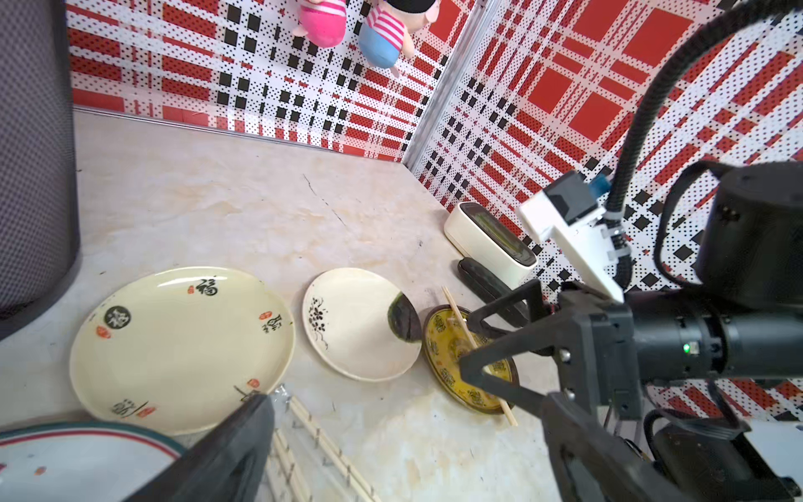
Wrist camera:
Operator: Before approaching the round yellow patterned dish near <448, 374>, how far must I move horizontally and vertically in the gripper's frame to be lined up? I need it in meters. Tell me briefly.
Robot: Shift 0.053 m right and 0.203 m down.
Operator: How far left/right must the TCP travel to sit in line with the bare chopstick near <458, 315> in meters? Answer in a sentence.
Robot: Lining my fingers up with the bare chopstick near <458, 315> takes a sideways move of 0.078 m right.
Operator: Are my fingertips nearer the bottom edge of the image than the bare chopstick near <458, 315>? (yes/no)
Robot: Yes.
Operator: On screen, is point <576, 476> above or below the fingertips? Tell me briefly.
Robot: In the camera image, point <576, 476> is below the fingertips.
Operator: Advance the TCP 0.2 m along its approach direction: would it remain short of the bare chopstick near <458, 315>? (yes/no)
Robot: yes
